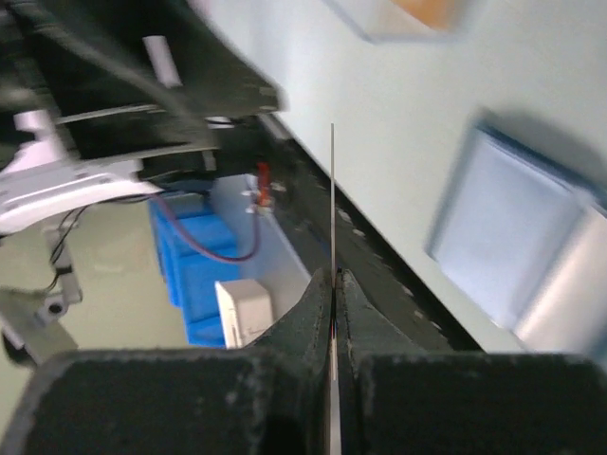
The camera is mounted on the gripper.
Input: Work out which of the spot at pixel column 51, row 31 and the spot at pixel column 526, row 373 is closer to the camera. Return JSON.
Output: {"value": "spot at pixel column 526, row 373"}
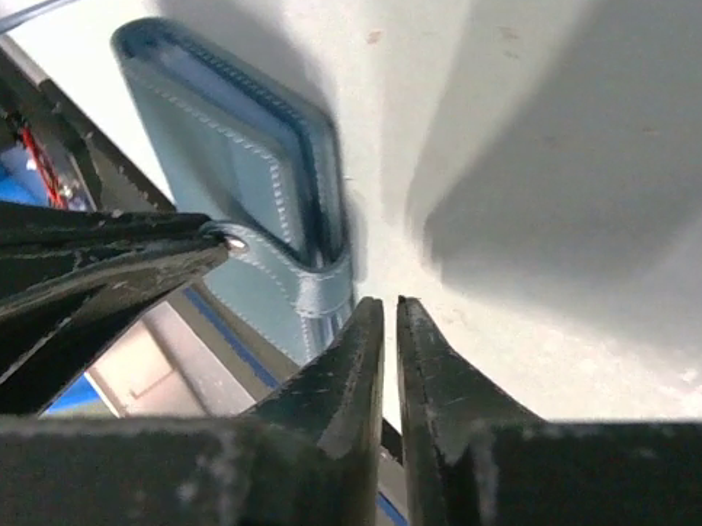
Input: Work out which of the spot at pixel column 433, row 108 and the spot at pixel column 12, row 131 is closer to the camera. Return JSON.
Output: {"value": "spot at pixel column 433, row 108"}
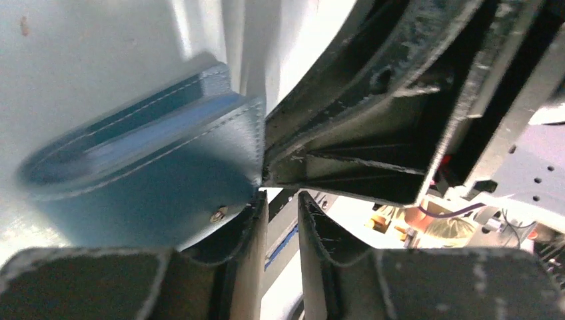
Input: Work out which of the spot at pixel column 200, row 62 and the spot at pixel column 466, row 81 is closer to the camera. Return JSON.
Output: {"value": "spot at pixel column 466, row 81"}
